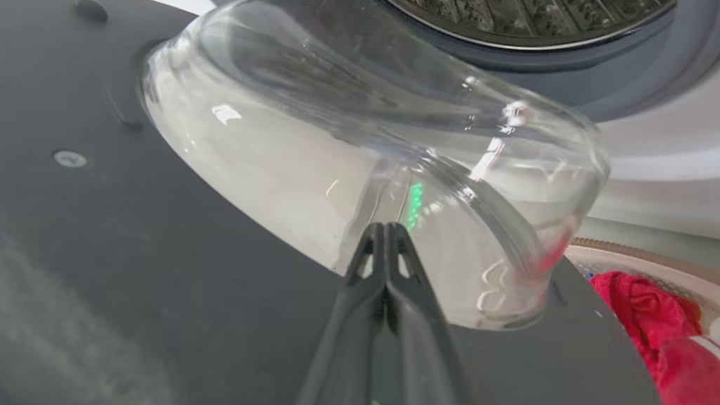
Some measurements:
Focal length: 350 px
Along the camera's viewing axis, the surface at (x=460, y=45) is 41 cm out.
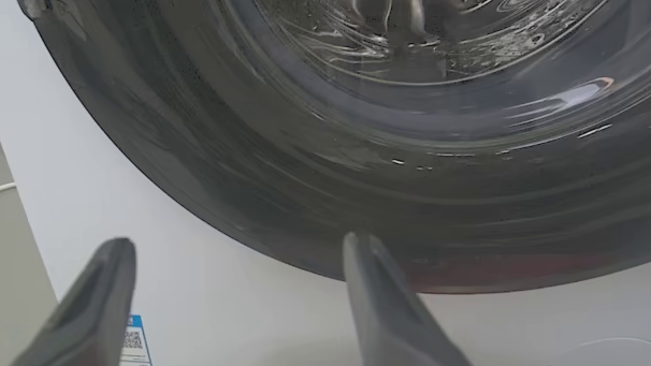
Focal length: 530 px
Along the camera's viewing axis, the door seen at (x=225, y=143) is 32 cm out.
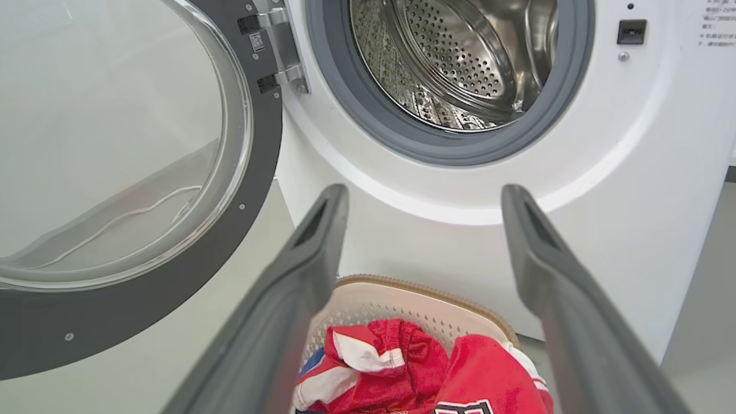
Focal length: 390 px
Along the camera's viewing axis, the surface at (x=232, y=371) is 7 cm out.
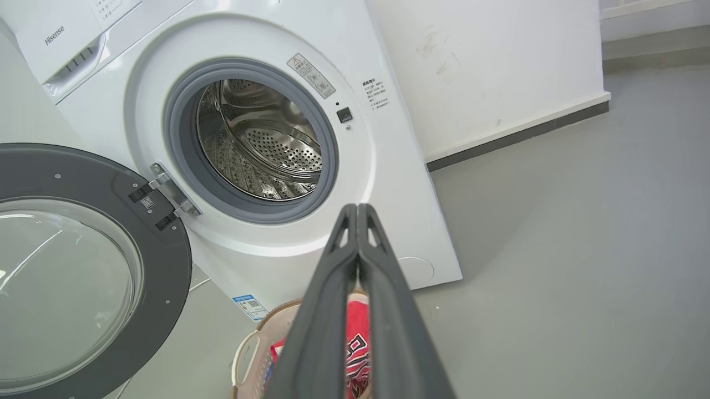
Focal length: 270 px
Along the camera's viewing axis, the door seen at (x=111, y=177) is 50 cm out.
